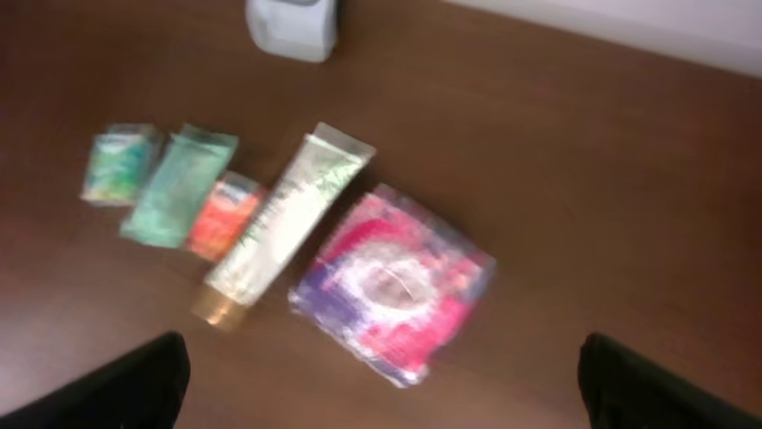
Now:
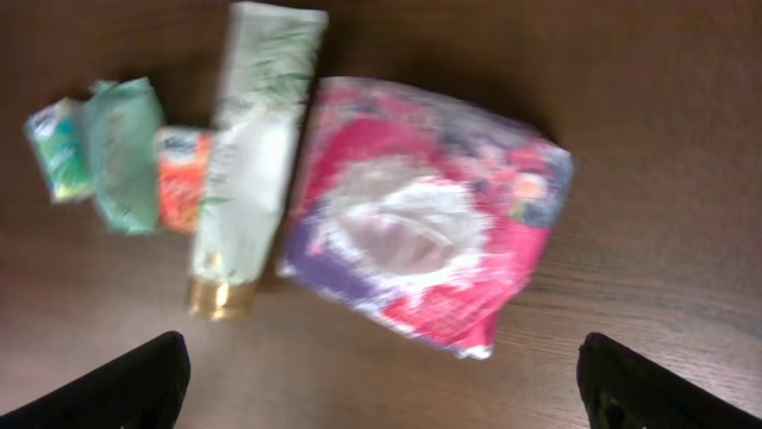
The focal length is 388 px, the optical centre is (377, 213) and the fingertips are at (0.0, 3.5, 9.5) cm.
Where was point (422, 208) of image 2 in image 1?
[404, 276]
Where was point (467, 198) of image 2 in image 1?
[429, 278]
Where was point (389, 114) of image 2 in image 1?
[395, 223]
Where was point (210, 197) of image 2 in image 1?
[251, 235]
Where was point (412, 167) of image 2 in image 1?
[403, 253]
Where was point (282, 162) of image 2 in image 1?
[303, 232]
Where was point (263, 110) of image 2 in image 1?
[309, 196]
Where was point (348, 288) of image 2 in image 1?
[341, 317]
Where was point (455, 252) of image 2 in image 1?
[417, 306]
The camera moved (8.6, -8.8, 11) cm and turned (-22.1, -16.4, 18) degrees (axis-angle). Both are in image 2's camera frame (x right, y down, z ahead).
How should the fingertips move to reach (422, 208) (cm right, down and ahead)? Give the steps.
Same point in image 1: (404, 276)
Lens distortion: small
Corrected for the turn = (404, 276) rotated by (22.1, 16.4, -18) degrees = (518, 93)
Parallax in y = 93 - 208 = -115 px
Pixels from centre = 93 - 213 = -120 px
Depth = (focal length * move down - pixels from centre * move ahead) / parallax = (388 * (-8.8) - (-120) * 11) / (-115) = (-3414.4 - (-1320)) / (-115) = -2094.4 / (-115) = 18.2 cm
Right of the camera = (x - centre x) * depth / focal length = (422 - 377) * 18.2 / 388 = 2.1 cm
Down from the camera = (y - centre y) * depth / focal length = (208 - 213) * 18.2 / 388 = -0.2 cm
From the fingertips = (right, down, depth) - fingertips = (2.1, -0.2, 18.2) - (0.0, 3.5, 9.5) = (2.1, -3.7, 8.7) cm
Would closing now pinch that exact spot? no
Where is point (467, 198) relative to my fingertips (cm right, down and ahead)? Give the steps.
Same point in image 1: (429, 278)
Lens distortion: small
Corrected for the turn = (429, 278) rotated by (22.1, 16.4, -18) degrees = (547, 86)
Parallax in y = 86 - 198 = -112 px
Pixels from centre = 86 - 213 = -127 px
Depth = (focal length * move down - pixels from centre * move ahead) / parallax = (388 * (-8.8) - (-127) * 11) / (-112) = (-3414.4 - (-1397)) / (-112) = -2017.4 / (-112) = 18.0 cm
Right of the camera = (x - centre x) * depth / focal length = (467 - 377) * 18.0 / 388 = 4.2 cm
Down from the camera = (y - centre y) * depth / focal length = (198 - 213) * 18.0 / 388 = -0.7 cm
From the fingertips = (right, down, depth) - fingertips = (4.2, -0.7, 18.0) - (0.0, 3.5, 9.5) = (4.2, -4.2, 8.5) cm
Would closing now pinch that exact spot? no
